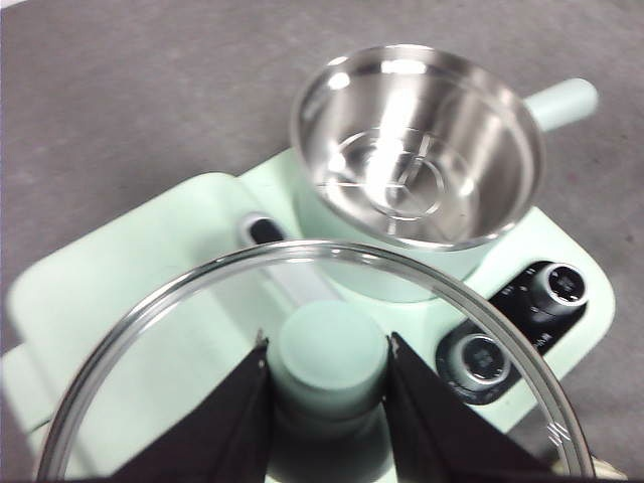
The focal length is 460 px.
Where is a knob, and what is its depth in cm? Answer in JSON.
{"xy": [557, 289], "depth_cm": 31.7}
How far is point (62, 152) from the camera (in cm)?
42.7
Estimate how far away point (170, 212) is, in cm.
30.4
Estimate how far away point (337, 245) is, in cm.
18.1
